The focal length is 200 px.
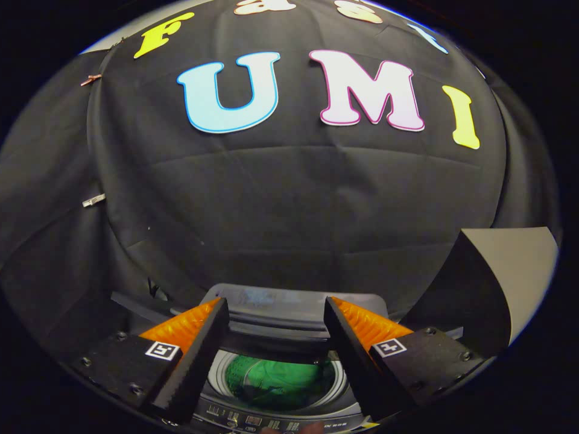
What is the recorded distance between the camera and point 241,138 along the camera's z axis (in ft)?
1.689

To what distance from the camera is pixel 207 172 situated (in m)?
0.555

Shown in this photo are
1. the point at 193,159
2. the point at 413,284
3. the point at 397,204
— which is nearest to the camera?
the point at 193,159

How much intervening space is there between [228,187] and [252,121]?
23.9 cm

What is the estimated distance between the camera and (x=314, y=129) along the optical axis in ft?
1.647

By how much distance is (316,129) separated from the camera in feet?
1.647

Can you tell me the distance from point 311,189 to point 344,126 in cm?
23.8

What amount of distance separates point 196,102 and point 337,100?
1.355ft

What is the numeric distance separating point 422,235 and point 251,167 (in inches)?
26.58

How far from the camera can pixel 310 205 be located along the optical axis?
23.63 inches

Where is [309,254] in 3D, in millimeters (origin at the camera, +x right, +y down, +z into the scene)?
(69, 147, 673)

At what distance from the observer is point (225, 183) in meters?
0.572

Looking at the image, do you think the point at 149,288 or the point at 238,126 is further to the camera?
the point at 149,288

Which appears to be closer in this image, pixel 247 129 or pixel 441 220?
pixel 247 129

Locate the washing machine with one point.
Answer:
(281, 416)

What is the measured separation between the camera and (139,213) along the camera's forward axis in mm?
622

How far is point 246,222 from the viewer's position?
0.627 m

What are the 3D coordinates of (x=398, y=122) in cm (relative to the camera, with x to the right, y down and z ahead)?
(34.3, -33.8, 47.6)
